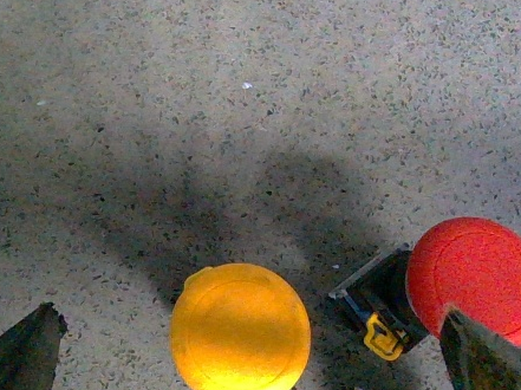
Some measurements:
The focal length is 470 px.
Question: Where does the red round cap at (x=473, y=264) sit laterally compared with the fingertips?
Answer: right by 6.5 cm

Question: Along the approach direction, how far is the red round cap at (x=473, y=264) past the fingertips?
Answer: about 2.8 cm

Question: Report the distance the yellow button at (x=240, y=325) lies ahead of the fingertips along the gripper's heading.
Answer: about 1.8 cm

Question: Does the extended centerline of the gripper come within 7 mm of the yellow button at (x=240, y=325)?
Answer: no

